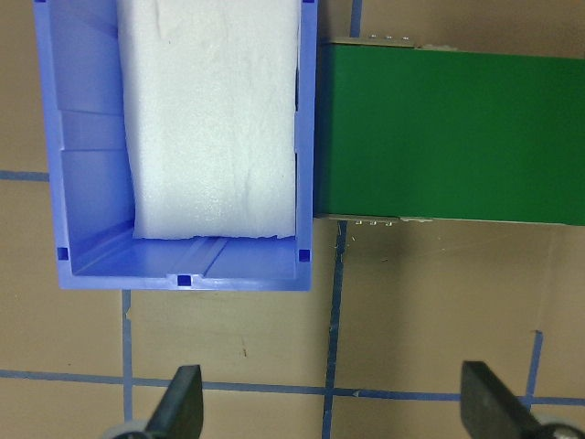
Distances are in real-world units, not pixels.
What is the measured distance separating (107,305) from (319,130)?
0.318 m

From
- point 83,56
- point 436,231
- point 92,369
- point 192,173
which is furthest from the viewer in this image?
point 92,369

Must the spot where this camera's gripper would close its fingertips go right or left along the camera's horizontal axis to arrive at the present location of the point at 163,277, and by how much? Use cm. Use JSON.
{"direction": "left", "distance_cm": 11.7}

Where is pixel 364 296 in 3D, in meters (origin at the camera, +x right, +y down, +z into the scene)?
(0.079, 0.087, 0.486)

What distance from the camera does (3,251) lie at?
477mm

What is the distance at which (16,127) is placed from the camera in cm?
45.1

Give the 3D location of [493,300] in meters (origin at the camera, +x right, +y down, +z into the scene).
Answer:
(0.228, 0.091, 0.487)

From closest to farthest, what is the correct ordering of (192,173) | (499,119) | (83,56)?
(83,56), (499,119), (192,173)

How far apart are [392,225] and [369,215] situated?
8.7 cm

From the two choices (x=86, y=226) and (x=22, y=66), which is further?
(x=22, y=66)

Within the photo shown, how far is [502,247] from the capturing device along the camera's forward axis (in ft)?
1.558

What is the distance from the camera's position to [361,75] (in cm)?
37.3

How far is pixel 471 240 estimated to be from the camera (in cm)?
47.3

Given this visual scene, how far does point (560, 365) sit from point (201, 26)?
0.548 m

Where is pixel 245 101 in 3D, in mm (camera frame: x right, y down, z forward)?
(-48, -117, 412)

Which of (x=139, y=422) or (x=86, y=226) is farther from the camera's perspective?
(x=139, y=422)

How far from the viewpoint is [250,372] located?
50.4 cm

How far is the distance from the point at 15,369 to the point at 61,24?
0.407 metres

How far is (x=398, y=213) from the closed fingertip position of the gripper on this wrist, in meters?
0.256

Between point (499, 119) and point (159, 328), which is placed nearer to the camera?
point (499, 119)

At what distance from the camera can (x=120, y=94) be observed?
0.415m

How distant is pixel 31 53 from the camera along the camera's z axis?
43.7 centimetres

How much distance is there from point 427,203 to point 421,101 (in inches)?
3.63

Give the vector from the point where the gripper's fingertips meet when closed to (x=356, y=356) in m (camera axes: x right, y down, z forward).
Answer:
(0.059, 0.102, 0.339)

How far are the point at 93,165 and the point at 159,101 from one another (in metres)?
0.091

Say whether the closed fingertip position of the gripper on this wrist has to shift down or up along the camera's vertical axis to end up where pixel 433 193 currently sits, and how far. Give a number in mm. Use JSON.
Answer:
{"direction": "up", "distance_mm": 83}

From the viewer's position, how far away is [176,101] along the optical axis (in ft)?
1.354
